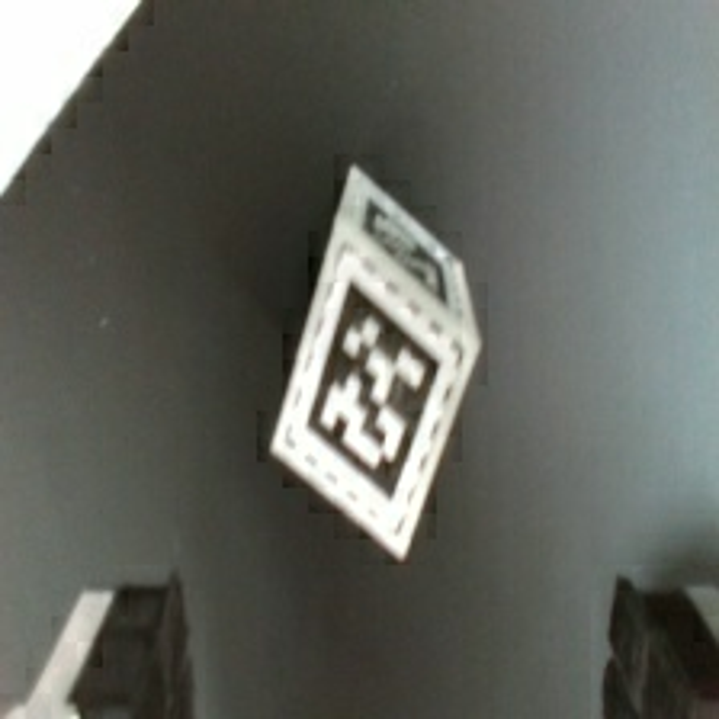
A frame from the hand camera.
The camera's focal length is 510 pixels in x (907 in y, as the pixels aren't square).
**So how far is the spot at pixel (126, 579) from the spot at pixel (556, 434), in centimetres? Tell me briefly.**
Just about 12.2 cm.

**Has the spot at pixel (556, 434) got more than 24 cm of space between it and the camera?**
no

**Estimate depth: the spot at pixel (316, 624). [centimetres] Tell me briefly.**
Approximately 14.7 cm.

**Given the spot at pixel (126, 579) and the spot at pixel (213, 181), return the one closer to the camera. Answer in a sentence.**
That's the spot at pixel (213, 181).

